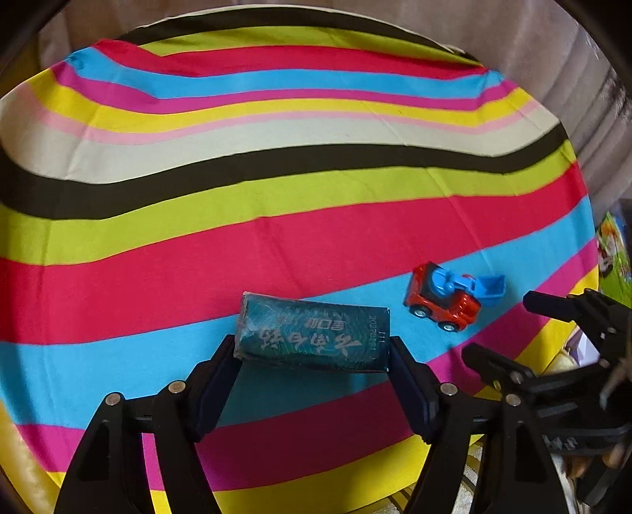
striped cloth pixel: (277, 166)
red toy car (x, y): (442, 303)
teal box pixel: (312, 336)
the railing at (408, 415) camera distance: not found
